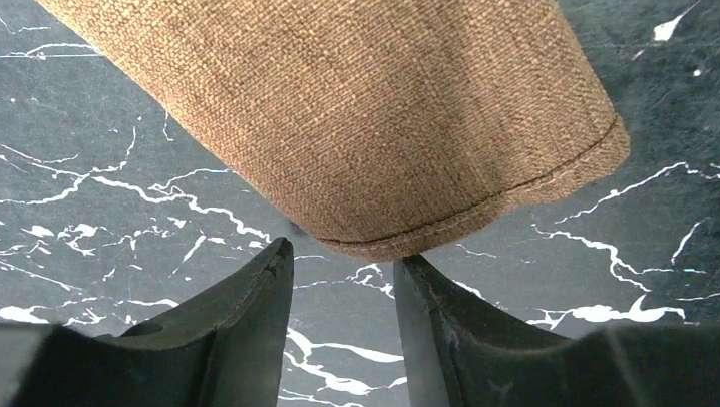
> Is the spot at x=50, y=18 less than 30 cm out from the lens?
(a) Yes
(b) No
(a) Yes
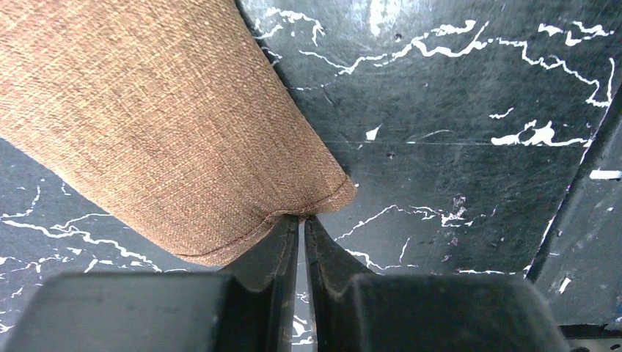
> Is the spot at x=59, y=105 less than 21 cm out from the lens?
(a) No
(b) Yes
(b) Yes
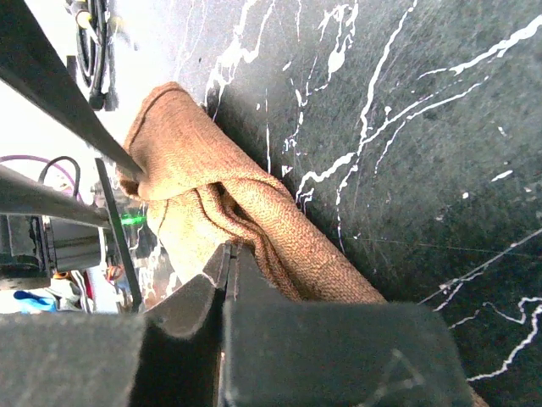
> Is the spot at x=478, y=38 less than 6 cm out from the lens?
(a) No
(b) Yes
(a) No
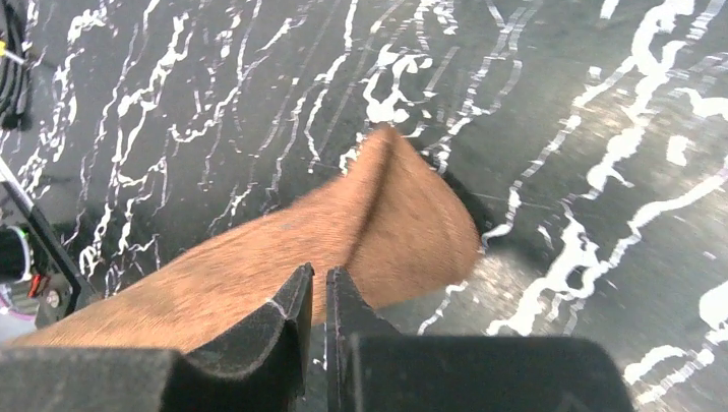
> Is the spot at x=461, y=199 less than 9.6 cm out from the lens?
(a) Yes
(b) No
(b) No
